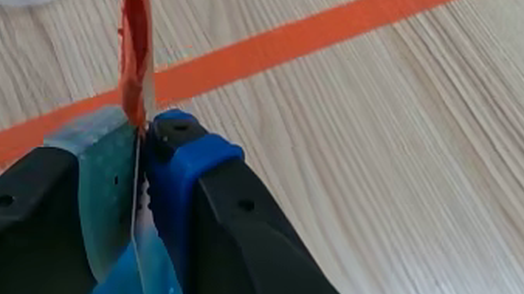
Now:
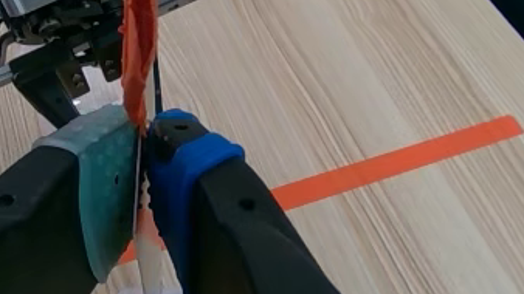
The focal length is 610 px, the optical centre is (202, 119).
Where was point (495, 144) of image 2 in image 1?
out of view
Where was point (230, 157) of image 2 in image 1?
on the gripper
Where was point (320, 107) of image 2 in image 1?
out of view
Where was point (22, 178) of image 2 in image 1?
on the gripper
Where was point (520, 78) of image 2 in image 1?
out of view
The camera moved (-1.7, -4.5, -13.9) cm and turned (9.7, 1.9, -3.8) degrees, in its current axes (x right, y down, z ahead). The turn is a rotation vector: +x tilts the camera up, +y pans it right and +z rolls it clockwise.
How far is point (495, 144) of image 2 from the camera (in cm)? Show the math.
Same point in image 1: out of view, so can't triangulate
Depth: about 48.0 cm
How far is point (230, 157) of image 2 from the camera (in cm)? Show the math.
Same point in image 1: it moves with the camera, so can't triangulate
Depth: about 10.4 cm
